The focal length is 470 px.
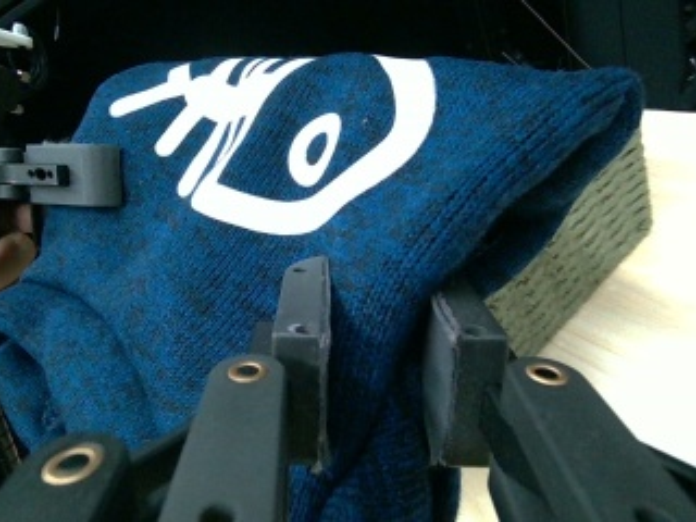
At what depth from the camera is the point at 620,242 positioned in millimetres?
327

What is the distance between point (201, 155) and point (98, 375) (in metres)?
0.08

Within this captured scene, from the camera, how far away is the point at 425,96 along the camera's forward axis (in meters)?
0.10

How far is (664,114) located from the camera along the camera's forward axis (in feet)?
1.37

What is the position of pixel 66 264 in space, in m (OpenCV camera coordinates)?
(-0.115, 0.001, 0.185)

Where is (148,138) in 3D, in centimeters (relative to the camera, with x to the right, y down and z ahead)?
(-8.1, -5.0, 18.7)

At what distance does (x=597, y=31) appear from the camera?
1.20 m

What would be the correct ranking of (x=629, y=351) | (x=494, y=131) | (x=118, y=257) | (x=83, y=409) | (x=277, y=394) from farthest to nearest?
(x=629, y=351), (x=118, y=257), (x=83, y=409), (x=494, y=131), (x=277, y=394)

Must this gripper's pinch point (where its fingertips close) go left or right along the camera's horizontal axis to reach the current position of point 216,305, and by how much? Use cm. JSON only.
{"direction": "left", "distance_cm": 3.9}

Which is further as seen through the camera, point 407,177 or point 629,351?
point 629,351

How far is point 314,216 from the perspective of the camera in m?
0.12

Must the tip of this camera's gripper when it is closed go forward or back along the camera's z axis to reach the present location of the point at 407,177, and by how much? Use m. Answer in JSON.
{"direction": "back", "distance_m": 0.019}

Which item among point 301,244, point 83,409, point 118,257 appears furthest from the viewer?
point 118,257

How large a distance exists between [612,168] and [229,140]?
0.24 metres

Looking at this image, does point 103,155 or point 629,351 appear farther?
point 629,351

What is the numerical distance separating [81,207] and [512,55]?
1371mm

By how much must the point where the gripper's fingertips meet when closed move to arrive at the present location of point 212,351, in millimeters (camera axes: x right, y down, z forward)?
(-39, 18, 12)

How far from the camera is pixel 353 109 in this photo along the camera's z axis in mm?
122

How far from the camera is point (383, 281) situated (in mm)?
85

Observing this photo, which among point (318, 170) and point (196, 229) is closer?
point (318, 170)

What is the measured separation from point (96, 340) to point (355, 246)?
117 millimetres

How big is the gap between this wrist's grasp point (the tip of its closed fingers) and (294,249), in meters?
0.02

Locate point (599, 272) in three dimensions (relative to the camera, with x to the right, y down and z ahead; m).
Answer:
(0.167, 0.008, 0.324)

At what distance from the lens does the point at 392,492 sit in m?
0.09

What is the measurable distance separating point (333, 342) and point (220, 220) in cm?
7.6

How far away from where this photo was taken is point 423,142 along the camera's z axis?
0.313ft

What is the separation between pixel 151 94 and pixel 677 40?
1279 millimetres
